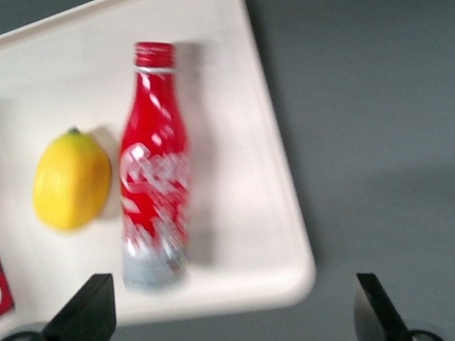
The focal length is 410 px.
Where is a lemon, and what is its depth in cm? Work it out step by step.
Pixel: (73, 178)
Opposite edges: (58, 229), (86, 133)
Size in pixels = sqrt((86 - 58)^2 + (229 - 133)^2) = 100 px
Real size: about 7.9 cm
Depth = focal length * real size / size in pixels = 410 * 7.9 / 100 = 32.4 cm
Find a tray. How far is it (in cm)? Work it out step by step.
Pixel: (56, 74)
Opposite edges: (67, 10), (150, 320)
Size in pixels = sqrt((150 - 67)^2 + (320 - 10)^2) = 321 px
Real size: about 28.1 cm
Depth = focal length * real size / size in pixels = 410 * 28.1 / 321 = 35.9 cm
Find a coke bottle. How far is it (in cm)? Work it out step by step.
Pixel: (156, 156)
Opposite edges: (153, 42), (153, 287)
Size in pixels = 287 - 42 = 245 px
Real size: about 18.5 cm
Depth = focal length * real size / size in pixels = 410 * 18.5 / 245 = 31.0 cm
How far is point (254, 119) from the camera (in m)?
0.32
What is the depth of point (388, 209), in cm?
31.7
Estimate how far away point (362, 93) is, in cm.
30.6
